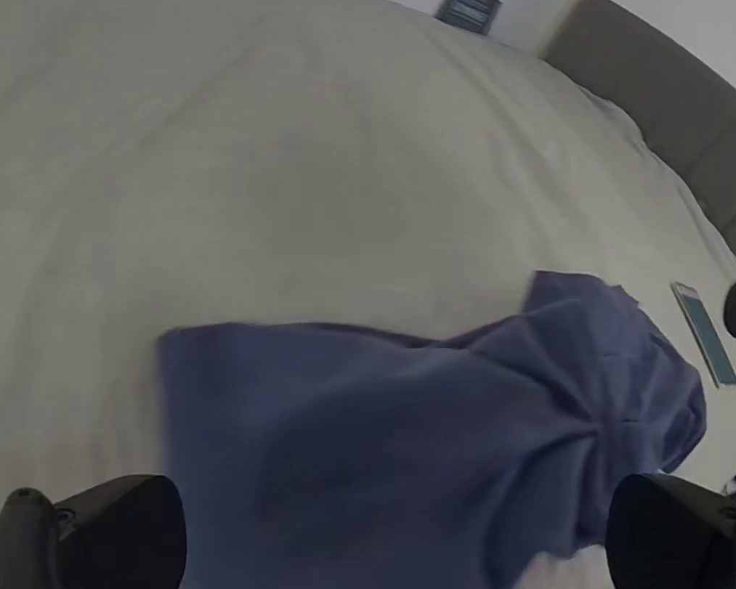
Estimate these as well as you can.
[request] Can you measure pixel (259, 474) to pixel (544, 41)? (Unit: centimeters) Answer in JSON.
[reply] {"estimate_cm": 142.9}
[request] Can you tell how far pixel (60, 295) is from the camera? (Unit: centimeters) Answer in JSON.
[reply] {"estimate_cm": 17.3}
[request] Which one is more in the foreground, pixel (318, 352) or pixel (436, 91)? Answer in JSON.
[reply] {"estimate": "pixel (318, 352)"}
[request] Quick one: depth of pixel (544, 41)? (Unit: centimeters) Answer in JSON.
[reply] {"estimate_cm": 109.1}
